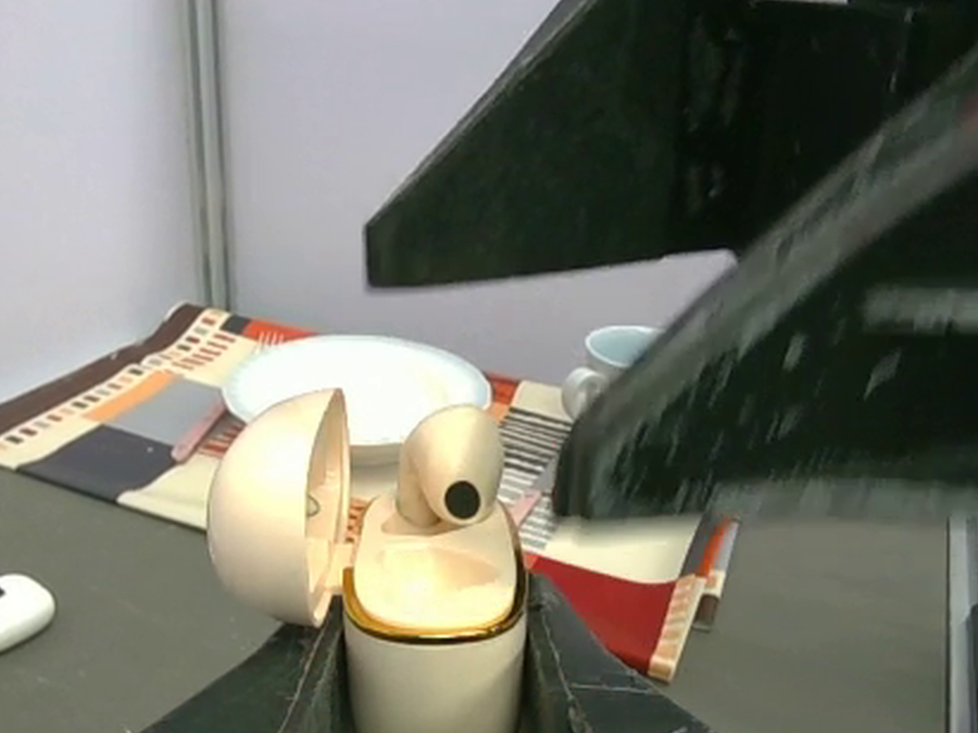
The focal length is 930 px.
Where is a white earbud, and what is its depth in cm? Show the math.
Position in the image: (453, 453)
Opposite edges: (398, 466), (500, 466)
Apparent size = 500 - 398 = 102 px
Physical size: about 1.5 cm
Depth = focal length * physical size / apparent size = 930 * 1.5 / 102 = 13.7 cm
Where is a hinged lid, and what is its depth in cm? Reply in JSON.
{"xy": [279, 500], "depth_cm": 10.4}
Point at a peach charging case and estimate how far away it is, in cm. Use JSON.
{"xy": [431, 596], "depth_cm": 11.1}
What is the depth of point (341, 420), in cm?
12.8
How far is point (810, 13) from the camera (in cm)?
16.5
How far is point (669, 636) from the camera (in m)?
0.537
